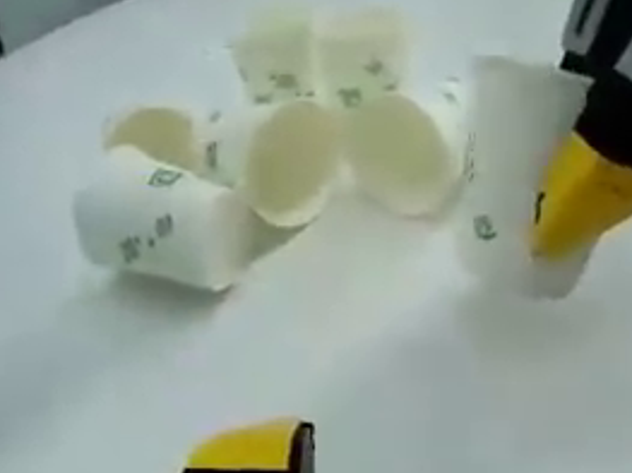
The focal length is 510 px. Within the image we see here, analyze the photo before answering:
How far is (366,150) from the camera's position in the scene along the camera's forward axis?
28.7 cm

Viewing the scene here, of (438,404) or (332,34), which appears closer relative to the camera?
(438,404)

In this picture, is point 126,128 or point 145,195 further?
point 126,128

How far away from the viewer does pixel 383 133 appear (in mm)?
270

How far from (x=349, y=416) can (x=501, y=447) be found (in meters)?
0.06

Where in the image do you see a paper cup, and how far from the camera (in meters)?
[505,202], 0.165 meters

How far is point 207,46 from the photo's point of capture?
1.914ft

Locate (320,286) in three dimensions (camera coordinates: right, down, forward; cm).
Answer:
(0.2, 2.6, 26.6)

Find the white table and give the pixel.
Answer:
[63,382]

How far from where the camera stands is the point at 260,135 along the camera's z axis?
27.4cm

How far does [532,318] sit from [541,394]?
4.2 centimetres

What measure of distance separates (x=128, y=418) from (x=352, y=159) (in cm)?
19.3

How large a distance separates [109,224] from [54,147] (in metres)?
0.28

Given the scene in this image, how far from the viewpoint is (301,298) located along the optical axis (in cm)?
26.3

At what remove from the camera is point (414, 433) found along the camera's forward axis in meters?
0.20

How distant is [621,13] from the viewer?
0.13 meters

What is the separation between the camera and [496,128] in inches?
6.29

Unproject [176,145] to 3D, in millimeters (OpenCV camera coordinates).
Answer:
(-92, -55, 317)
